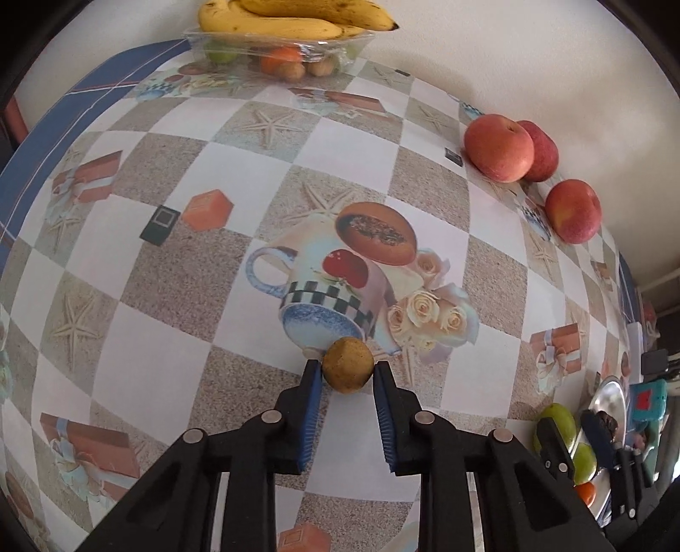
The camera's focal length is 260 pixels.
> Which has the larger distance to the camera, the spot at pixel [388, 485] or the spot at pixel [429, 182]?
The spot at pixel [429, 182].
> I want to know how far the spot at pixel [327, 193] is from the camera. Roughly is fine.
Around 0.15 m.
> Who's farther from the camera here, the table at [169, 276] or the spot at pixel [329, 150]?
The spot at pixel [329, 150].
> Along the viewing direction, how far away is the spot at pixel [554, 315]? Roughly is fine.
Around 0.18 m.
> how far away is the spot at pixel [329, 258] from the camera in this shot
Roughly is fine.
Around 0.14 m.
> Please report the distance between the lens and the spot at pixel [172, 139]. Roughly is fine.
Around 0.14 m.
